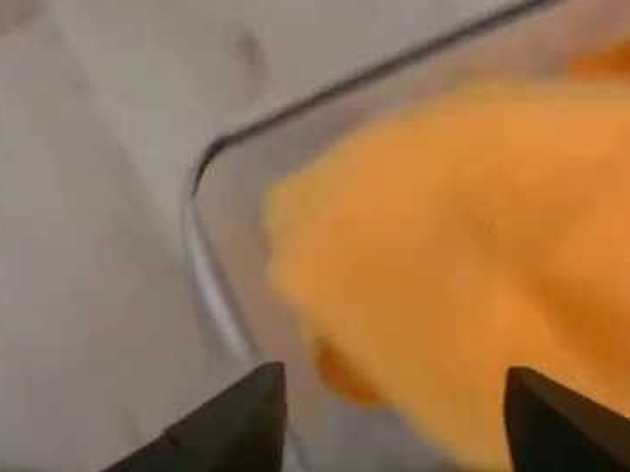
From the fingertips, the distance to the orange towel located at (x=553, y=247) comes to 0.065 m.
